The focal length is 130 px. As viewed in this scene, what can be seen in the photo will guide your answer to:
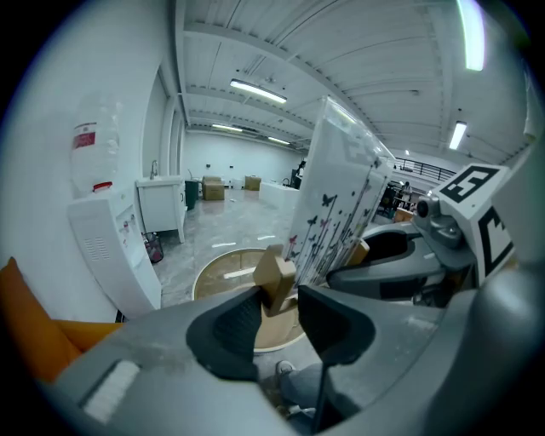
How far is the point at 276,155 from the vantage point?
5.67 m

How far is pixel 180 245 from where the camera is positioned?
1354mm

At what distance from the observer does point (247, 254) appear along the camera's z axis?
31.76 inches

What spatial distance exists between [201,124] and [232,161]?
217.4cm

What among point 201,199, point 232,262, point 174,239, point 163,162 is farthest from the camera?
point 201,199

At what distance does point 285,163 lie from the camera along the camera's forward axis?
5960mm

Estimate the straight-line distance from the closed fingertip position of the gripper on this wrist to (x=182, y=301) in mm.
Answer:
1097

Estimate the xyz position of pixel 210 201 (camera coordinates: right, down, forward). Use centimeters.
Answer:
(-178.9, -52.6, 333.8)

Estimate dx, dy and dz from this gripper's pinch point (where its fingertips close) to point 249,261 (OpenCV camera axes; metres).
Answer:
(-0.180, 0.222, 0.707)

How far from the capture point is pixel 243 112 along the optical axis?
3.36 metres

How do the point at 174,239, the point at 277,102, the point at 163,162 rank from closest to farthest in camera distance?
the point at 174,239
the point at 163,162
the point at 277,102

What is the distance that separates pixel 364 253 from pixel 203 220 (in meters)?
2.40

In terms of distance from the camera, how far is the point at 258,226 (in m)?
2.23

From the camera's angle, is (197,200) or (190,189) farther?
(197,200)

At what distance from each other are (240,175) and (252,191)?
966mm

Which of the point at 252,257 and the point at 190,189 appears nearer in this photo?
the point at 252,257

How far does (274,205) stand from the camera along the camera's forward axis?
3535 millimetres

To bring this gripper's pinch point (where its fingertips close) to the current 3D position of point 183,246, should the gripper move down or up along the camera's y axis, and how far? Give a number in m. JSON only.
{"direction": "down", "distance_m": 0.267}

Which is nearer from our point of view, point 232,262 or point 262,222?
point 232,262

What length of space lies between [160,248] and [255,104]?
3.66 m

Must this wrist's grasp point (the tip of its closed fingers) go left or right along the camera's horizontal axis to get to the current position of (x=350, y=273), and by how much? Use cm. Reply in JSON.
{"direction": "right", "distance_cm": 6.8}

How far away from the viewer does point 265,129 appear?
4274 millimetres

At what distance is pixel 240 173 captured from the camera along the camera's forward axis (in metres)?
5.55

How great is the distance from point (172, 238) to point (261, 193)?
300.2cm

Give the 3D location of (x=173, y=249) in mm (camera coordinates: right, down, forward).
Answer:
(-1200, 341, 1267)

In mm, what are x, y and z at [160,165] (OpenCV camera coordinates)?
(-2591, -1240, 2207)

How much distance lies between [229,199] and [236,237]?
228.6 centimetres
